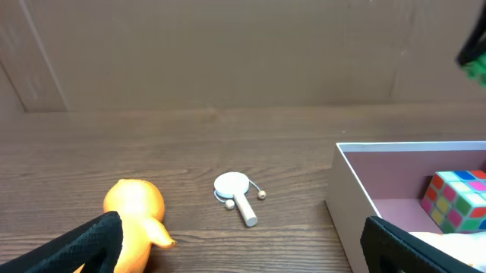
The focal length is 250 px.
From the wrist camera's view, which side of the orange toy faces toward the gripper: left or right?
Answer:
right
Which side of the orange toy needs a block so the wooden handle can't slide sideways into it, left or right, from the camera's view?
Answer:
right
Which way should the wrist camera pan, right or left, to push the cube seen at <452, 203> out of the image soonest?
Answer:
left
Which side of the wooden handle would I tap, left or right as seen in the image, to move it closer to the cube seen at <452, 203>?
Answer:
left
